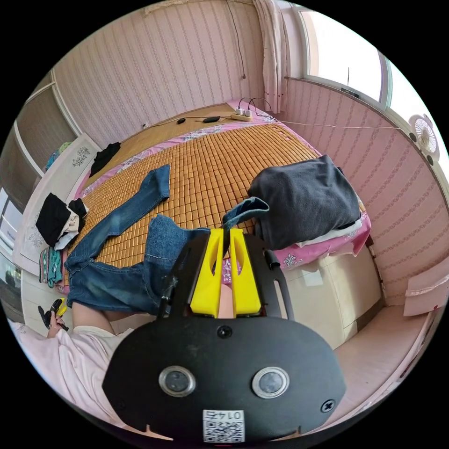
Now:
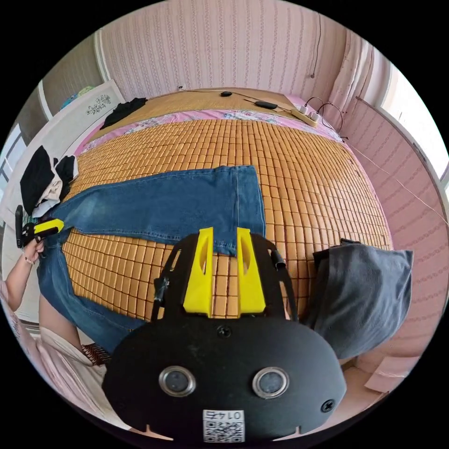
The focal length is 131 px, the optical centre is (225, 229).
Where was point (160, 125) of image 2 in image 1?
[142, 159]
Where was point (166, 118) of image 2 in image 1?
[144, 153]
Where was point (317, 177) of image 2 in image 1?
[250, 153]
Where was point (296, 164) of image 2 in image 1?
[234, 152]
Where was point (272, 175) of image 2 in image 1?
[219, 163]
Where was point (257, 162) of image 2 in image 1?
[209, 160]
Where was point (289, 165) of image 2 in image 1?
[229, 154]
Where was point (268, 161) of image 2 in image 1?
[216, 157]
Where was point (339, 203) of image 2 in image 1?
[269, 161]
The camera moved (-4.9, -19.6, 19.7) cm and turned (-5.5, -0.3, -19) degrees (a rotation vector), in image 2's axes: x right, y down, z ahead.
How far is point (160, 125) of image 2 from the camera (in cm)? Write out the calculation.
In image 1: (142, 159)
Lens distortion: too large to triangulate
Depth ≈ 50.6 cm
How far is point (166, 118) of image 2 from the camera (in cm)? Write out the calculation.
In image 1: (144, 153)
Lens distortion: too large to triangulate
Depth ≈ 54.9 cm
